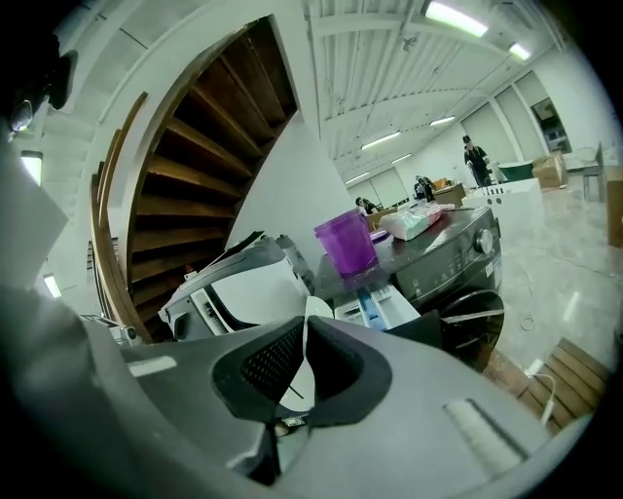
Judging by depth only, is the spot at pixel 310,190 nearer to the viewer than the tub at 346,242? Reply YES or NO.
NO

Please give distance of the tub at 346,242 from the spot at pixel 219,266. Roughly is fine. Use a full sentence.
The tub at 346,242 and the spot at pixel 219,266 sit about 19 inches from each other.

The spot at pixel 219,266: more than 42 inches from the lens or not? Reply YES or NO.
NO

